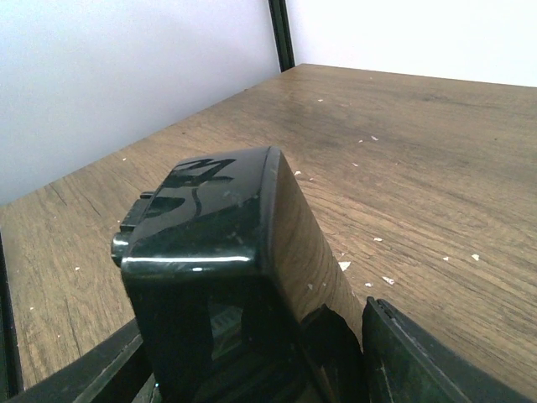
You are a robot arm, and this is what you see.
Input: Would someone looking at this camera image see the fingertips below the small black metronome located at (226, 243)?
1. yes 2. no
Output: 1
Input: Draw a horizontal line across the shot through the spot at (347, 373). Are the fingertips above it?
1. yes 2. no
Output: 1
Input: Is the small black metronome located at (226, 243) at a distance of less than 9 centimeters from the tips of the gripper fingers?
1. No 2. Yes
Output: 2
